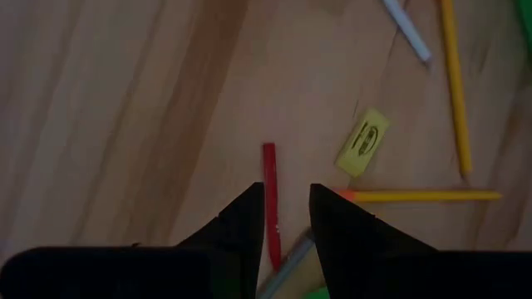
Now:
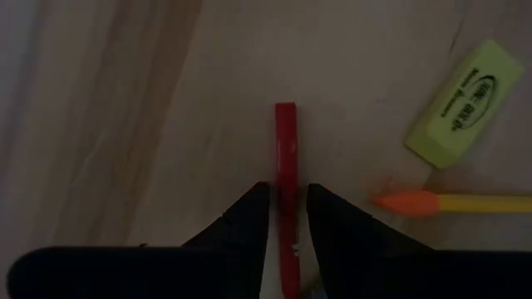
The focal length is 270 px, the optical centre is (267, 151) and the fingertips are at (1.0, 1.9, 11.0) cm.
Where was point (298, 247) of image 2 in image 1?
[279, 226]
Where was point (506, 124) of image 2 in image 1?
[386, 152]
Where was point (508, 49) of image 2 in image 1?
[382, 112]
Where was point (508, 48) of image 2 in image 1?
[382, 111]
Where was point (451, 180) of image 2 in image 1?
[361, 183]
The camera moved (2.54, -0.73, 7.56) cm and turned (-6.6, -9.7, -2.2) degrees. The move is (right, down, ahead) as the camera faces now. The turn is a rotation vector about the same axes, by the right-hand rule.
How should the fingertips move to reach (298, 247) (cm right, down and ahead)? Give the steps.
Same point in image 1: (279, 226)
Lens distortion: small
Corrected for the turn = (279, 226) rotated by (6.6, 9.7, 2.2) degrees = (322, 196)
Shift in y = 196 − 247 = -51 px
Pixels from centre = 196 − 151 = 45 px
Depth = (focal length × move down − pixels from centre × move ahead) / shift = (270 × (-0.73) − 45 × 7.56) / (-51) = (-197.1 − 340.2) / (-51) = -537.3 / (-51) = 10.5 cm
Right of the camera = (x − centre x) × depth / focal length = (298 − 267) × 10.5 / 270 = 1.2 cm
Down from the camera = (y − centre y) × depth / focal length = (247 − 151) × 10.5 / 270 = 3.7 cm
Offset = (right, down, depth) − fingertips = (1.2, 3.7, 10.5) − (1.0, 1.9, 11.0) = (0.2, 1.8, -0.5) cm
Is that point where the fingertips would close? maybe
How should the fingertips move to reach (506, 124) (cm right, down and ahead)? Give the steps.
Same point in image 1: (386, 152)
Lens distortion: small
Corrected for the turn = (386, 152) rotated by (6.6, 9.7, 2.2) degrees = (447, 125)
Shift in x = 447 − 506 = -59 px
Pixels from centre = 447 − 267 = 180 px
Depth = (focal length × move right − pixels from centre × move ahead) / shift = (270 × 2.54 − 180 × 7.56) / (-59) = (685.8 − 1360.8) / (-59) = -675 / (-59) = 11.4 cm
Right of the camera = (x − centre x) × depth / focal length = (506 − 267) × 11.4 / 270 = 10.1 cm
Down from the camera = (y − centre y) × depth / focal length = (124 − 151) × 11.4 / 270 = -1.1 cm
Offset = (right, down, depth) − fingertips = (10.1, -1.1, 11.4) − (1.0, 1.9, 11.0) = (9.1, -3.0, 0.4) cm
Is that point where the fingertips would close? no
